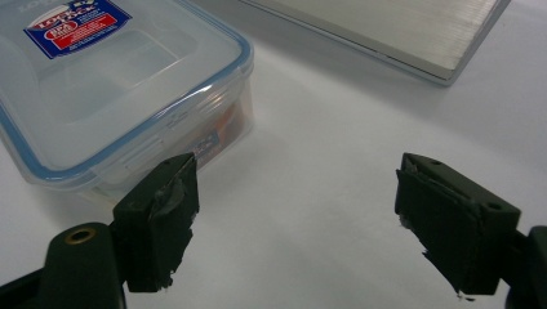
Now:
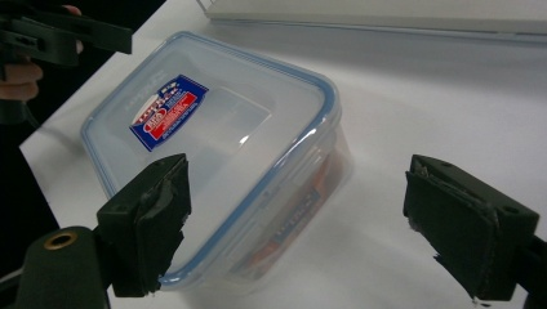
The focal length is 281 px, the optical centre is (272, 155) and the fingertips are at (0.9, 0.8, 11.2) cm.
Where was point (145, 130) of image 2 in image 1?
[46, 37]
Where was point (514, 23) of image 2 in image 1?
[389, 48]
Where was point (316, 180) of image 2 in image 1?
[219, 124]
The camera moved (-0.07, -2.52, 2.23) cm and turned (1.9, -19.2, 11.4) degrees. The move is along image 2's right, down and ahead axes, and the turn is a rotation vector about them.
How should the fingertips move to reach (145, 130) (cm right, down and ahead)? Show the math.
Match in image 1: (46, 37)
Lens distortion: small
With the camera's turn undone = (46, 37) rotated by (-1.9, 19.2, -11.4) degrees = (159, 98)
Disparity in y = 98 - 130 = -32 px
Pixels from centre = 98 - 155 = -57 px
Depth = (focal length · move down - pixels from centre · move ahead) / disparity = (281 · (-2.52) - (-57) · 2.23) / (-32) = (-708.12 - (-127.11)) / (-32) = -581.01 / (-32) = 18.2 cm
Right of the camera = (x - centre x) · depth / focal length = (145 - 272) · 18.2 / 281 = -8.2 cm
Down from the camera = (y - centre y) · depth / focal length = (130 - 155) · 18.2 / 281 = -1.6 cm
Offset = (right, down, depth) - fingertips = (-8.2, -1.6, 18.2) - (0.9, 0.8, 11.2) = (-9.1, -2.4, 7.0) cm
Between the fingers? no
